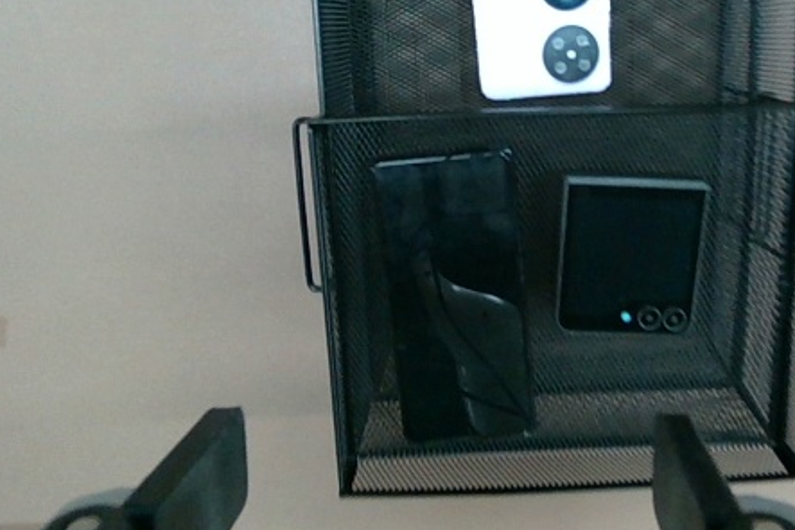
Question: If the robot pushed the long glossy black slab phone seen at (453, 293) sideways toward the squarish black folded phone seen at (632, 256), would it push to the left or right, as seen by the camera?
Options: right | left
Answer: right

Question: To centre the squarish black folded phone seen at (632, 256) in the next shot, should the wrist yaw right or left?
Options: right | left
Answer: right

